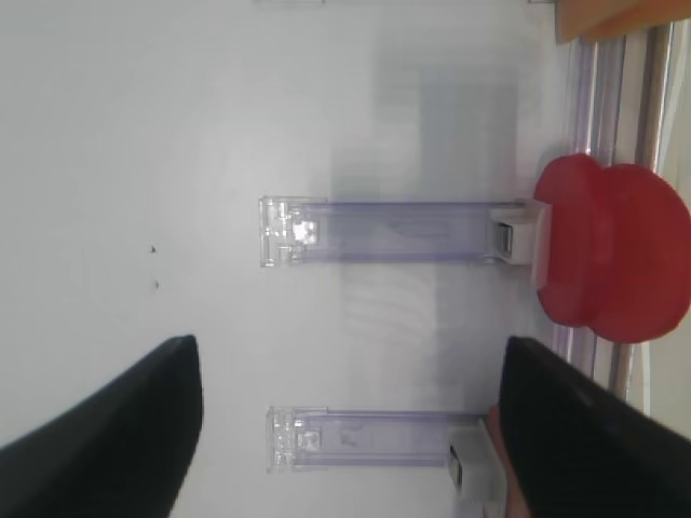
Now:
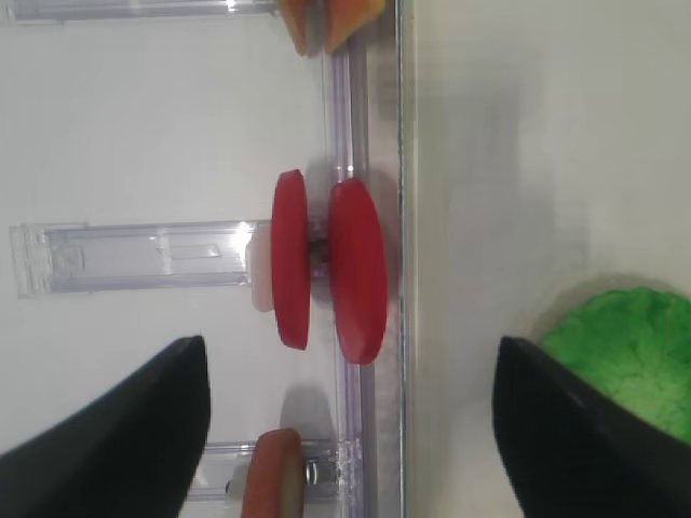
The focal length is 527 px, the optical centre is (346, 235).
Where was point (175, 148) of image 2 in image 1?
[419, 129]
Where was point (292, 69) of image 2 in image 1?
[542, 56]
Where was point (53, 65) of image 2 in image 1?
[311, 45]
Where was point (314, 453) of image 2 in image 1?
hidden
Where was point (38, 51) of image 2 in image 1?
[298, 30]
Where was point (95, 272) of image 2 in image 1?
[330, 245]
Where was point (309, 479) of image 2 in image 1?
hidden
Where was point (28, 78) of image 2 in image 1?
[286, 57]
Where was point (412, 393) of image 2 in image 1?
[623, 372]
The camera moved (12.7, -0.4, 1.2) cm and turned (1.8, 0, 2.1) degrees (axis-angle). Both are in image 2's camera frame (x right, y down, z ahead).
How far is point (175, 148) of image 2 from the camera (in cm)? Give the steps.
In image 1: (419, 129)
Lens distortion: small
Corrected for the turn = (419, 129) rotated by (-1.8, 0, -2.1) degrees = (415, 144)
Shift in x = 415 - 175 = 240 px
Pixels from centre = 415 - 346 = 69 px
Depth = (focal length * move right - pixels from centre * move ahead) / shift = (527 * 12.7 - 69 * 1.2) / 240 = (6692.9 - 82.8) / 240 = 6610.1 / 240 = 27.5 cm
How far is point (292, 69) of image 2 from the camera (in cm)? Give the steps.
In image 1: (542, 56)
Lens distortion: small
Corrected for the turn = (542, 56) rotated by (-1.8, 0, -2.1) degrees = (534, 67)
Shift in x = 534 - 292 = 242 px
Pixels from centre = 534 - 346 = 188 px
Depth = (focal length * move right - pixels from centre * move ahead) / shift = (527 * 12.7 - 188 * 1.2) / 242 = (6692.9 - 225.6) / 242 = 6467.3 / 242 = 26.7 cm
